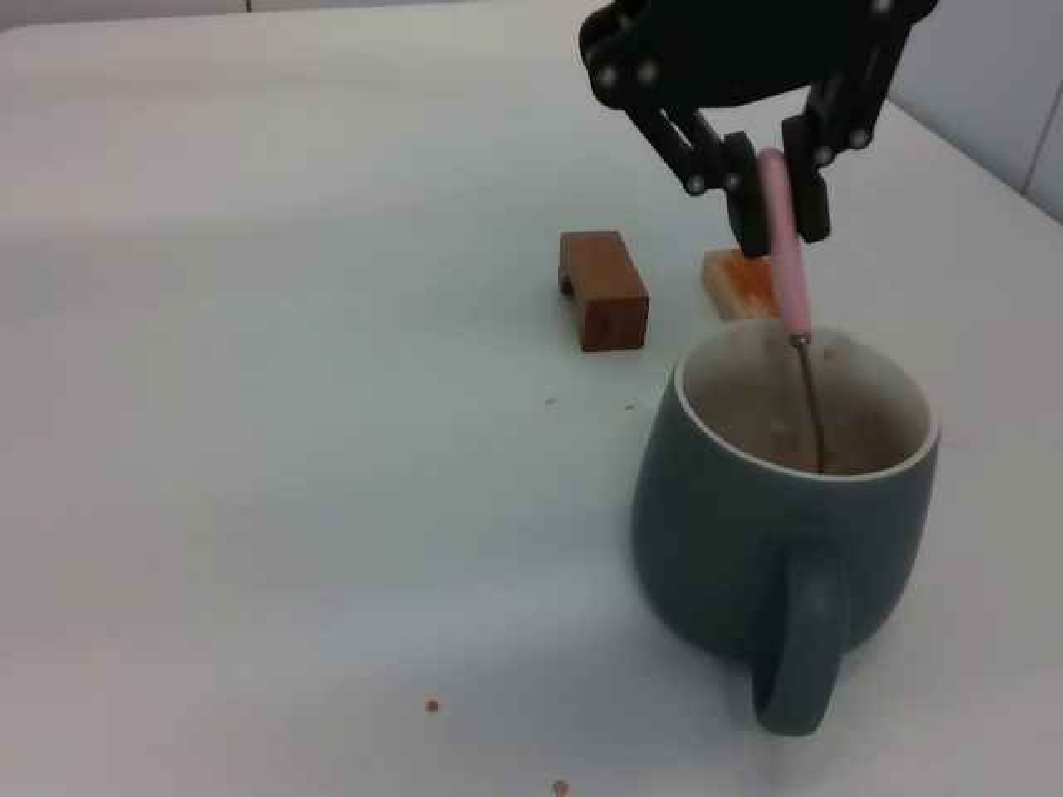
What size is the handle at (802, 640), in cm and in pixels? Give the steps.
Actual size ≈ 5.5 cm
Endpoints: (781, 732), (825, 541)
Size in the image = sqrt((825 - 781)^2 + (732 - 541)^2) = 196 px
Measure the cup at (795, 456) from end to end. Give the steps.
Actual size ≈ 11.3 cm
Endpoints: (728, 658), (837, 331)
Size in the image = sqrt((837 - 728)^2 + (658 - 331)^2) = 345 px
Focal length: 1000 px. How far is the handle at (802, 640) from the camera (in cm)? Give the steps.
Distance from the camera = focal length * actual size / size in the image = 1000 * 5.5 / 196 = 28.1 cm
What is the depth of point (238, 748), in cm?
30.0
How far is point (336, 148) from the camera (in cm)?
61.2
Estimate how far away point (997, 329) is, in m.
0.496
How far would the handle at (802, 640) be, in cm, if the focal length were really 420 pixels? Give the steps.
Distance from the camera = focal length * actual size / size in the image = 420 * 5.5 / 196 = 11.8 cm
